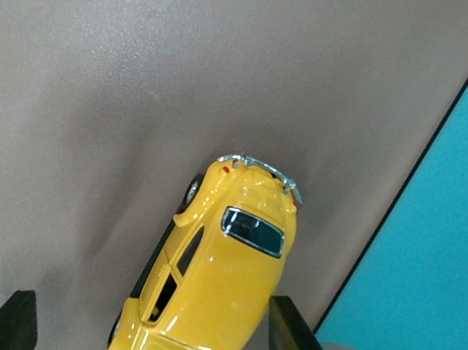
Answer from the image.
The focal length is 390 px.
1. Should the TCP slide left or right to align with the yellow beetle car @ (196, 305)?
right
